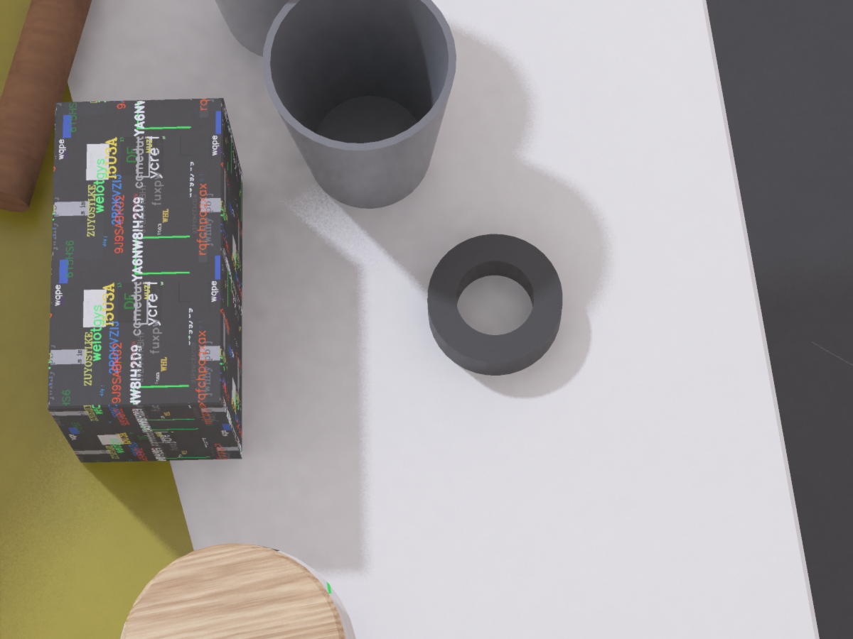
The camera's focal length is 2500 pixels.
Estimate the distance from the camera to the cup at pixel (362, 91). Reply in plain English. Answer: Maybe 41.9 inches.
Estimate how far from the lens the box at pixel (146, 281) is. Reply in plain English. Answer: I'd estimate 37.8 inches.
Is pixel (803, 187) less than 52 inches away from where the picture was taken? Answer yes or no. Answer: no
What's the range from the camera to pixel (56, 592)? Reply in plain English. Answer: It's 39.8 inches away.
